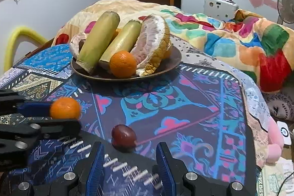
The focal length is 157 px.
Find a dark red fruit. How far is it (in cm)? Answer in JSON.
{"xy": [124, 135], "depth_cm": 14.2}
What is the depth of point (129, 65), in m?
0.188
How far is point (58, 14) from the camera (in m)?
1.304
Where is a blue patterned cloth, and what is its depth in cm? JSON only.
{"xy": [197, 105], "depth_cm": 18.4}
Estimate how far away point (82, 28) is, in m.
0.640
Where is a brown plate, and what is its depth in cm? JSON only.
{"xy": [174, 60], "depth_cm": 23.9}
